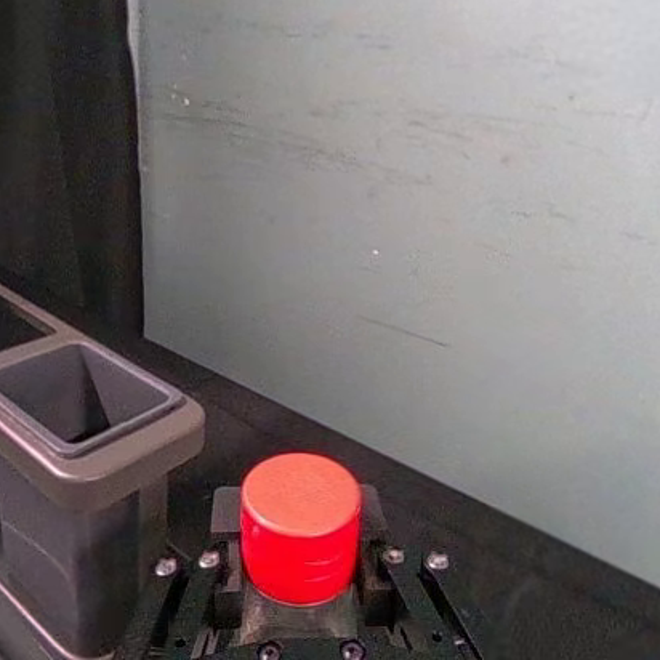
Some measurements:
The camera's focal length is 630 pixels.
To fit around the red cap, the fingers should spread 2.4 cm.
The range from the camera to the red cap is 12.0 cm.
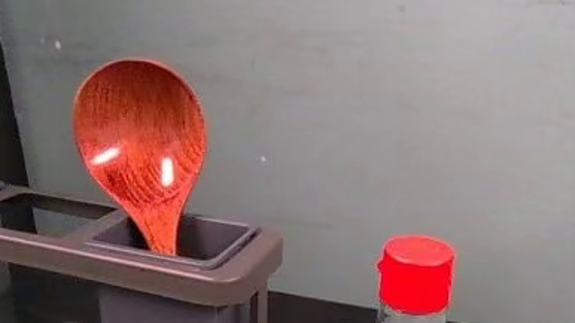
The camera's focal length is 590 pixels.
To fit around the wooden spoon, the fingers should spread 5.7 cm.
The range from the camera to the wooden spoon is 27.9 cm.
